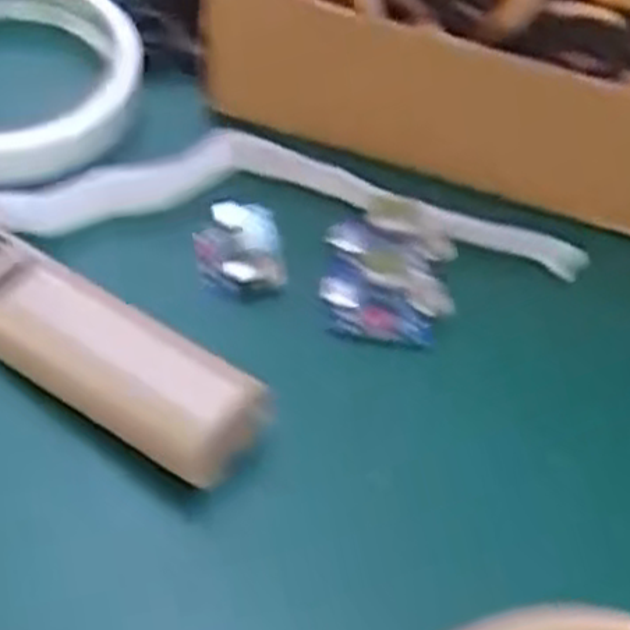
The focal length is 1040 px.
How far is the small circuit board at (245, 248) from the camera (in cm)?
30.7
